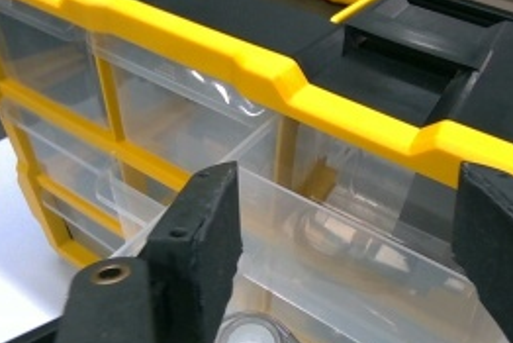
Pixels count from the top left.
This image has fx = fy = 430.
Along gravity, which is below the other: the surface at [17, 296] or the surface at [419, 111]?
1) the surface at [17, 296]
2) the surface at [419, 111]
1
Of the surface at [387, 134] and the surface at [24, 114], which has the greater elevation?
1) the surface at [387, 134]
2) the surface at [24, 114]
1
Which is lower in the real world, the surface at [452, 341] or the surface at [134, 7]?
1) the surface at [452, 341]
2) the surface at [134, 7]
1
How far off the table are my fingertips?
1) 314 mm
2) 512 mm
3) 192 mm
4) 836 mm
1
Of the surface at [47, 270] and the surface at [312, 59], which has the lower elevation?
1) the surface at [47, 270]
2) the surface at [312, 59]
1
